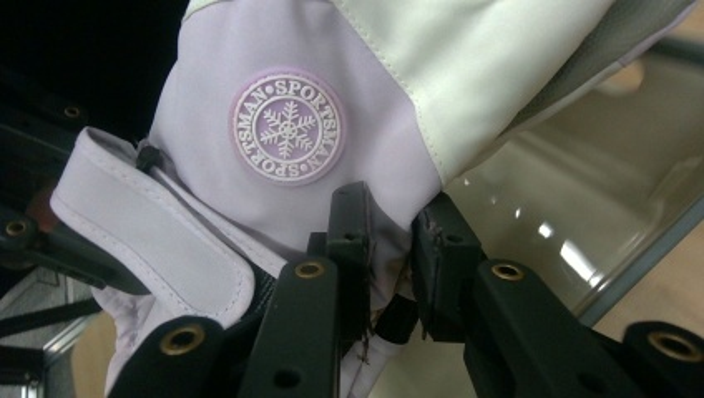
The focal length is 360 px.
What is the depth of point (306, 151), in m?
0.10
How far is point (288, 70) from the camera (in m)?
0.09
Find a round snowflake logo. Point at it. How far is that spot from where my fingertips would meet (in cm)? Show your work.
Where the fingertips would meet: at (379, 226), depth ≈ 11.2 cm
Round snowflake logo: at (286, 120), depth ≈ 9.4 cm
Ahead = object depth − fingertip depth = 9.4 − 11.2 = -1.8 cm
Right of the fingertips ≈ -2.6 cm
Down from the fingertips ≈ -2.9 cm
Straight-line distance = √(ahead² + right² + down²) = √((-1.8)² + (-2.6)² + (-2.9)²) = 4.3 cm
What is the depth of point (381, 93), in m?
0.09
